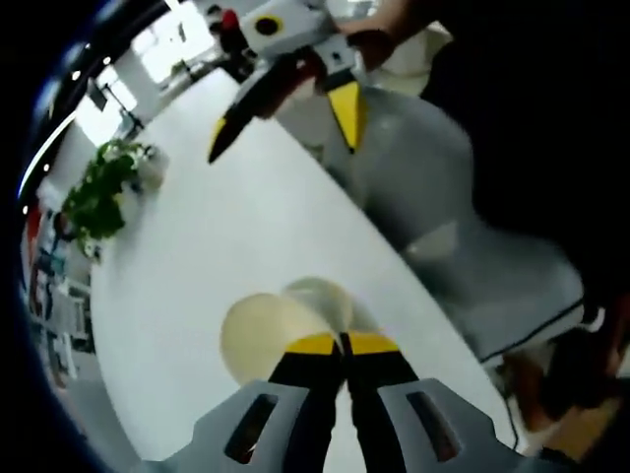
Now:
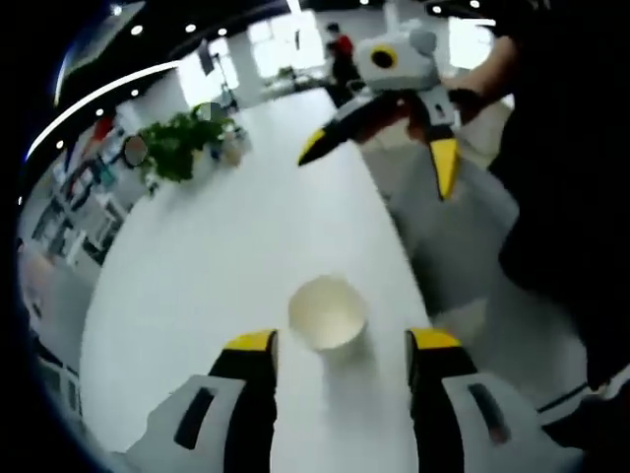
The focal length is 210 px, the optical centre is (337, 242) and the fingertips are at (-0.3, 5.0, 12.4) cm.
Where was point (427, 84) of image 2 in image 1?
[321, 36]
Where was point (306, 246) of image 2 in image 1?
[257, 238]
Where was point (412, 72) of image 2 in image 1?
[302, 29]
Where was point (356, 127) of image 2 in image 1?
[260, 102]
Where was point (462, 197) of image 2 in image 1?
[399, 131]
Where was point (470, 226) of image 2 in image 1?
[415, 158]
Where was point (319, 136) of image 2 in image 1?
[221, 127]
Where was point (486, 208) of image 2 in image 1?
[429, 136]
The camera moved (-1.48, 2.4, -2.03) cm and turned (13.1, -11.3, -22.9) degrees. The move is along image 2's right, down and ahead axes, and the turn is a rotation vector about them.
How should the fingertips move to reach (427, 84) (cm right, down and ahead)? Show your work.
Match in image 1: (321, 36)
Lens distortion: too large to triangulate
Depth by eye ≈ 15.1 cm
Right of the camera ≈ 9.0 cm
Down from the camera ≈ -15.8 cm
Offset = (right, down, depth) − fingertips = (9.0, -15.8, 15.1) − (-0.3, 5.0, 12.4) = (9.3, -20.8, 2.7) cm
Would closing now pinch that exact spot? no
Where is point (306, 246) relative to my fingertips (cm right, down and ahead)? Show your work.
Match in image 1: (257, 238)
Lens distortion: too large to triangulate
Depth by eye ≈ 37.6 cm
Right of the camera = (x − centre x) × depth ÷ focal length = (306 − 337) × 37.6 ÷ 210 = -5.6 cm
Down from the camera = (y − centre y) × depth ÷ focal length = (246 − 242) × 37.6 ÷ 210 = 0.7 cm
Offset = (right, down, depth) − fingertips = (-5.6, 0.7, 37.6) − (-0.3, 5.0, 12.4) = (-5.3, -4.3, 25.2) cm
Would closing now pinch that exact spot? no
